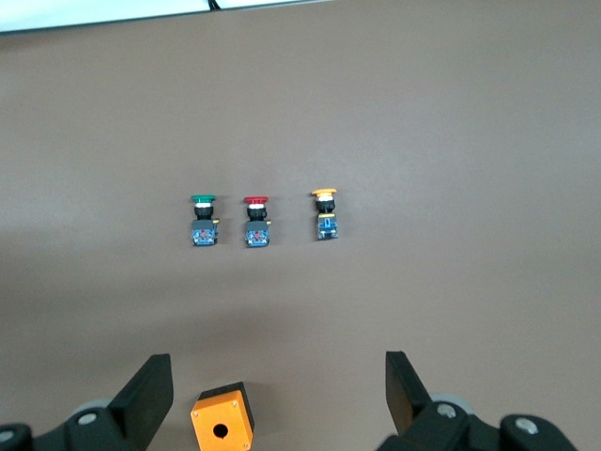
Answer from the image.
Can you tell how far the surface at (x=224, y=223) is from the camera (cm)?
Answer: 58.5
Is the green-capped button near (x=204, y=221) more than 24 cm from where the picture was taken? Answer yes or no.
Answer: Yes
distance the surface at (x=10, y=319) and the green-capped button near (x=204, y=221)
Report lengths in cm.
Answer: 36.0
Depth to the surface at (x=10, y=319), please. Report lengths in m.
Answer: 0.582
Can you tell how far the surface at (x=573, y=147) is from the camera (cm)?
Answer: 59.1
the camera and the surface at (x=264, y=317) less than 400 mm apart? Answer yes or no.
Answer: No
